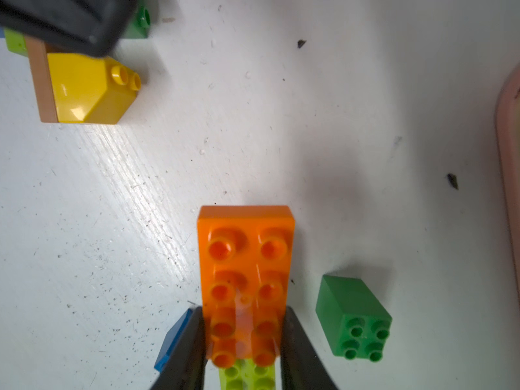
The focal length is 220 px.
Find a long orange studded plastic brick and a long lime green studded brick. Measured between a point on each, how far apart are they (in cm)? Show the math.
Long orange studded plastic brick: at (245, 256), depth ≈ 7.7 cm
Long lime green studded brick: at (247, 376), depth ≈ 9.3 cm
Offset in the image plane ≈ 5.2 cm
Depth offset = 9.3 − 7.7 = 1.6 cm
Distance = √(offset in the image plane² + depth offset²) = √(5.2² + 1.6²) = 5.4 cm
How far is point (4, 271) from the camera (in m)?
0.174
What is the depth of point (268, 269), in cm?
7.8
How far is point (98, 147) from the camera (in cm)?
15.1
